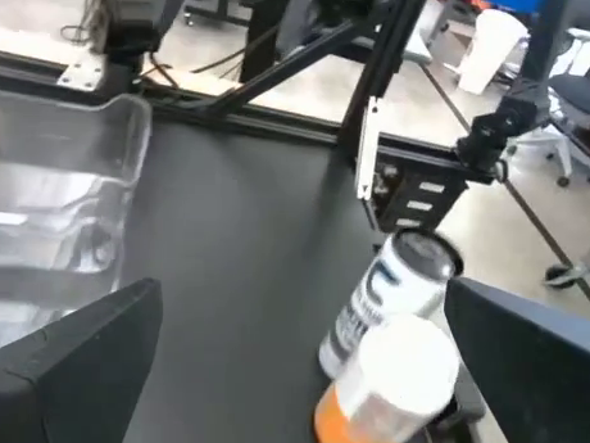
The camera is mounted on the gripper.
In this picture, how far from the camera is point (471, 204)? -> About 246.0 cm
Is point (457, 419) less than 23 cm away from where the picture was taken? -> No
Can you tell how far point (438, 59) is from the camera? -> About 436.0 cm
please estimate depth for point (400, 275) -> About 29.2 cm
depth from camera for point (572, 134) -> About 342.7 cm
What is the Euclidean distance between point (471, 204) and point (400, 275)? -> About 236.7 cm
